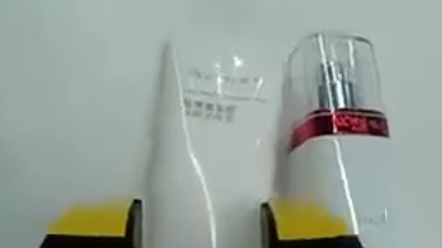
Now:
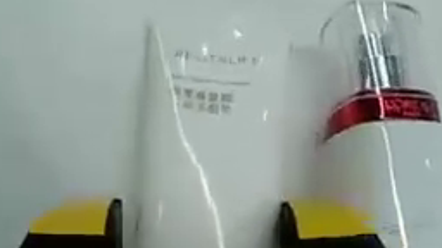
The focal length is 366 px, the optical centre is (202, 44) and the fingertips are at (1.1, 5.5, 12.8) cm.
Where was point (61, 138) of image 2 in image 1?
[77, 140]
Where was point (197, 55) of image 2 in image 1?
[205, 73]
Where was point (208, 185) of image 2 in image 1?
[202, 185]
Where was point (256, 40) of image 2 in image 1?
[250, 64]
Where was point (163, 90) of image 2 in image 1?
[175, 101]
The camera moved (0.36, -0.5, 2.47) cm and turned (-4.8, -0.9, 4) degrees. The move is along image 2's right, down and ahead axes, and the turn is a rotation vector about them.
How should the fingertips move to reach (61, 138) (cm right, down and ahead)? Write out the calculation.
Same point in image 1: (77, 140)
Lens distortion: too large to triangulate
Estimated depth ≈ 13.5 cm
Right of the camera ≈ -5.6 cm
Down from the camera ≈ 3.8 cm
Offset = (right, down, depth) − fingertips = (-5.6, 3.8, 13.5) − (1.1, 5.5, 12.8) = (-6.7, -1.7, 0.7) cm
Between the fingers? no
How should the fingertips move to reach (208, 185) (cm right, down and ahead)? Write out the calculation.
Same point in image 1: (202, 185)
Lens distortion: small
Without the rotation = (202, 185) rotated by (4.8, 0.9, -4) degrees = (216, 150)
Parallax in y = 150 − 185 = -35 px
Pixels from centre = 150 − 44 = 106 px
Depth = (focal length × move down − pixels from centre × move ahead) / parallax = (366 × (-0.5) − 106 × 2.47) / (-35) = (-183 − 261.82) / (-35) = -444.82 / (-35) = 12.7 cm
Right of the camera ≈ 0.2 cm
Down from the camera ≈ 5.2 cm
Offset = (right, down, depth) − fingertips = (0.2, 5.2, 12.7) − (1.1, 5.5, 12.8) = (-0.9, -0.3, -0.1) cm
Between the fingers? yes
